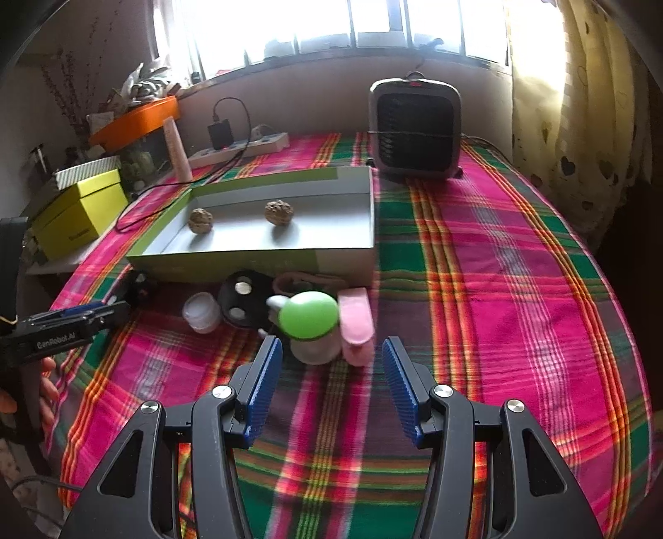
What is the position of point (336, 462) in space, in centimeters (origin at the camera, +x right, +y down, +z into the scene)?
(0.4, 9.3, 10.4)

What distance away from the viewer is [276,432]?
0.119 meters

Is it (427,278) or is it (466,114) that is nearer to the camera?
(427,278)

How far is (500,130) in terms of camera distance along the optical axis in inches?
18.74

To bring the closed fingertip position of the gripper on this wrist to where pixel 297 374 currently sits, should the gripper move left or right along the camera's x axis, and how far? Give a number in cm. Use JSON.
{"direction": "left", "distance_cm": 2.0}

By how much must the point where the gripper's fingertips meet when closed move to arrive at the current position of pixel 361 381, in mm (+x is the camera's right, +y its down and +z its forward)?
(17, 22, 7)

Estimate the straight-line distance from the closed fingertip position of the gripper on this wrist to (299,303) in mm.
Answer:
32

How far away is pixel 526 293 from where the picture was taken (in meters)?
0.159

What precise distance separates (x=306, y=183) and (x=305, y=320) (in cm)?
20.1

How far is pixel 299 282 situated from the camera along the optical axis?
0.580 ft

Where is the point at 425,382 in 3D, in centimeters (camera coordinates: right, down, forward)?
(3.5, 3.8, 8.3)

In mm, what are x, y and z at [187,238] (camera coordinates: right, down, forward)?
(-171, -48, 270)

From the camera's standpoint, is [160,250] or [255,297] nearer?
[255,297]

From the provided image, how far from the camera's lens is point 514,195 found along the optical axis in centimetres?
26.9

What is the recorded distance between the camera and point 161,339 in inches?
6.71

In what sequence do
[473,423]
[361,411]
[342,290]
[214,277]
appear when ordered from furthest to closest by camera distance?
[214,277] → [342,290] → [361,411] → [473,423]

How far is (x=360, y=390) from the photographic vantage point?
133 mm

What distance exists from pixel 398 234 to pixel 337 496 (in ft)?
0.682

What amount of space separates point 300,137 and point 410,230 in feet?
1.469

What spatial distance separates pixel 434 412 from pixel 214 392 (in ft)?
0.246

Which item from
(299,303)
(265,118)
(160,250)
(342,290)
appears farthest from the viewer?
(265,118)

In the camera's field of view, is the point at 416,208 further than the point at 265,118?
No

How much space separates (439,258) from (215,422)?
0.195 m

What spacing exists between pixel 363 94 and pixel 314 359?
611mm

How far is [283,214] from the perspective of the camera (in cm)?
24.3

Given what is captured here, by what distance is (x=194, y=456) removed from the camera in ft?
0.153

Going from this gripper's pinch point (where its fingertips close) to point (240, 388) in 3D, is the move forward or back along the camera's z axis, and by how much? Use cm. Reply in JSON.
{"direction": "back", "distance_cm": 5.0}
